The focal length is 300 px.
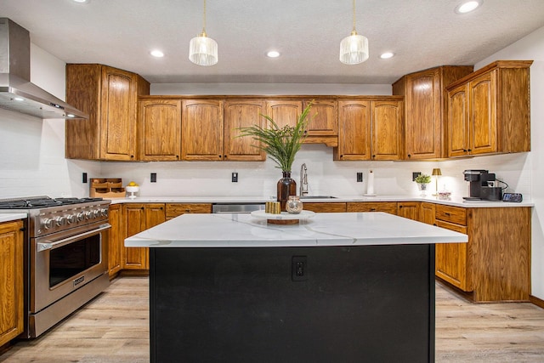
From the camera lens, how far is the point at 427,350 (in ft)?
4.86

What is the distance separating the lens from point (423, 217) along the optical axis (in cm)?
353

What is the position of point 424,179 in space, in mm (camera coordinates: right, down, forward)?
(1977, -22, 3881)

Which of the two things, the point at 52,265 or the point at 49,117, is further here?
the point at 49,117

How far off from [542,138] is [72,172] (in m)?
4.78

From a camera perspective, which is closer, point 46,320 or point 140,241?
point 140,241

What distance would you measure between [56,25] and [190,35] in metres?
1.12

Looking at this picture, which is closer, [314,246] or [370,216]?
[314,246]

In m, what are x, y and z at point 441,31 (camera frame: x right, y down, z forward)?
(1.53, -1.36, 2.71)

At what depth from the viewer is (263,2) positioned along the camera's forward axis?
2268 millimetres

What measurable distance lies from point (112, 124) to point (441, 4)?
3448 millimetres

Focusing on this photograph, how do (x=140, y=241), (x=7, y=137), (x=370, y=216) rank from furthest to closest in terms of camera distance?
(x=7, y=137) > (x=370, y=216) > (x=140, y=241)

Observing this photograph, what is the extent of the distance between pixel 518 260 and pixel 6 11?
4847mm

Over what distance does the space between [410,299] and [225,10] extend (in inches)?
93.9

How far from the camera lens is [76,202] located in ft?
8.52

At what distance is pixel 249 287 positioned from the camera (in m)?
1.44

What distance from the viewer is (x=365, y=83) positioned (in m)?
4.14

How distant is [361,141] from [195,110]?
7.09 feet

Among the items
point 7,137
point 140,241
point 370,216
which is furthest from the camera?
point 7,137

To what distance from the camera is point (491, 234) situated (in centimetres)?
277

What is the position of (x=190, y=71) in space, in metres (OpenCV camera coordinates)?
(-1.00, -1.35, 3.67)

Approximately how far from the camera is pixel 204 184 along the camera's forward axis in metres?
4.10

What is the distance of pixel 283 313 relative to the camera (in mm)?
1442
